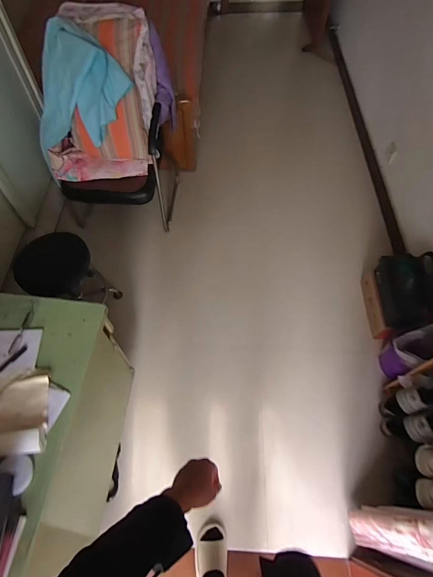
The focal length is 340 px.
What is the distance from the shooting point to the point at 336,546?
1.240 meters

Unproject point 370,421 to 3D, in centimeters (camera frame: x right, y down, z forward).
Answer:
(62.3, 54.3, 140.8)

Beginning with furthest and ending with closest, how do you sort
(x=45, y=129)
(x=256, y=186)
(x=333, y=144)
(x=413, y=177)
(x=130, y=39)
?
(x=333, y=144), (x=256, y=186), (x=413, y=177), (x=45, y=129), (x=130, y=39)

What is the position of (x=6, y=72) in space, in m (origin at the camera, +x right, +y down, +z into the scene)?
(-0.989, -1.017, 1.521)

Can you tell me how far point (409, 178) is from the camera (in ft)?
6.095

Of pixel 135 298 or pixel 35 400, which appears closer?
pixel 35 400

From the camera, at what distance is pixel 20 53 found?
1.590m

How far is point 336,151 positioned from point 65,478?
2.555 meters

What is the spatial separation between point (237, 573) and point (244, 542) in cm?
9.0

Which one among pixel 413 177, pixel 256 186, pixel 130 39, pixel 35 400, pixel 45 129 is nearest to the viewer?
pixel 35 400

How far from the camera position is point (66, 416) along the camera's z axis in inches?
29.98

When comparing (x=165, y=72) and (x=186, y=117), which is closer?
(x=165, y=72)

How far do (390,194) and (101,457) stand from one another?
1953 mm

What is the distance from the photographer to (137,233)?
1.798 m

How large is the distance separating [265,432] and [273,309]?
0.570 metres

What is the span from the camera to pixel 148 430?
139.4 centimetres

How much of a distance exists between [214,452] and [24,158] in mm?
1671

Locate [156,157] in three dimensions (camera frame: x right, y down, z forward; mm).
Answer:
(-291, -635, 1610)

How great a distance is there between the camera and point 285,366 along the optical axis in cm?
152.9

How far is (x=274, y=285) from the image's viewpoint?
1.753 metres

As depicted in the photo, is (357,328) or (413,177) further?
(413,177)

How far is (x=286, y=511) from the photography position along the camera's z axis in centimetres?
129.3

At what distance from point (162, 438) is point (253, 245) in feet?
3.595
